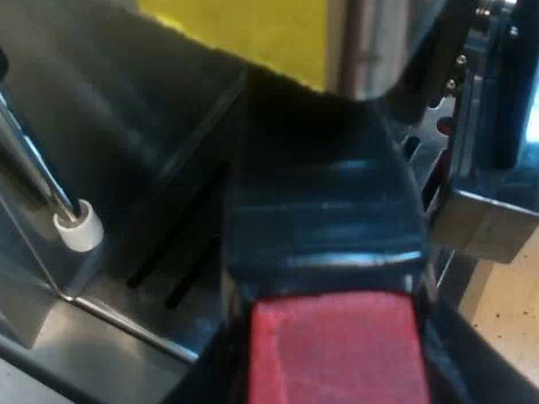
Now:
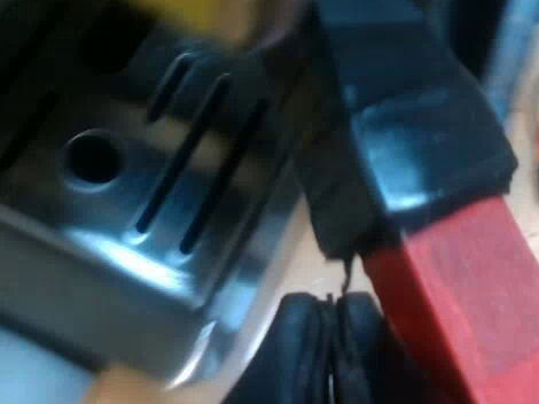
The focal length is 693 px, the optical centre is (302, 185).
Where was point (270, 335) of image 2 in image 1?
on the gripper
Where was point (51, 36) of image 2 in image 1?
[215, 194]
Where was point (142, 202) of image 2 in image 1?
hidden
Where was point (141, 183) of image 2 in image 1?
hidden
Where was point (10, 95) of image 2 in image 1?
[180, 244]
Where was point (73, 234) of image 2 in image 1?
hidden
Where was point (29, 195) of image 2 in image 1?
[191, 331]
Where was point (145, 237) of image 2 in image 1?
hidden
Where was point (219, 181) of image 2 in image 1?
hidden
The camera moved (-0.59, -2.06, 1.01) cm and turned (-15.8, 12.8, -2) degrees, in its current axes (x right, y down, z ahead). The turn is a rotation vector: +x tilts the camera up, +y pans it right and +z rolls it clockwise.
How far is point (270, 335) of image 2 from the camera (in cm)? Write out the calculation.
Same point in image 1: it moves with the camera, so can't triangulate
Depth ≈ 9.9 cm
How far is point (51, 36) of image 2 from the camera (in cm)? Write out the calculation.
Same point in image 1: (215, 194)
Lens distortion: small
With the camera's turn undone = (215, 194) rotated by (15.8, -12.8, 2) degrees = (46, -14)
Parallax in y = -14 - 36 = -50 px
Pixels from centre = -14 - 185 = -199 px
Depth = (focal length * move down - pixels from centre * move ahead) / parallax = (693 * (-2.06) - (-199) * 1.01) / (-50) = (-1427.58 - (-200.99)) / (-50) = -1226.59 / (-50) = 24.5 cm
